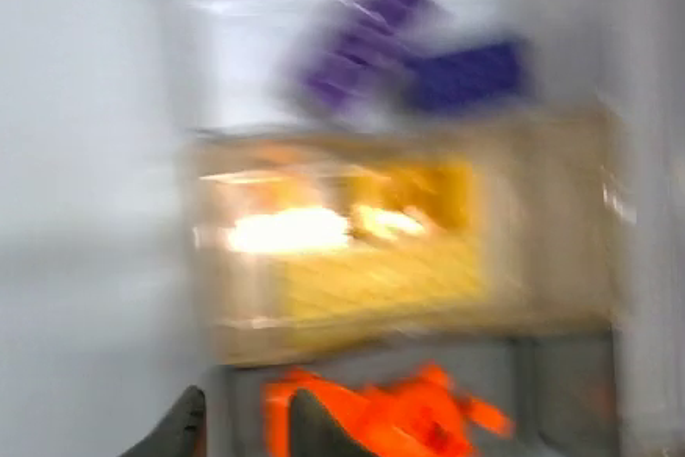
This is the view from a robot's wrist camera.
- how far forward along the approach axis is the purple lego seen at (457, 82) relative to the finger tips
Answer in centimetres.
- About 15.9 cm.
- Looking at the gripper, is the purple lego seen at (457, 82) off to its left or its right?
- Right.
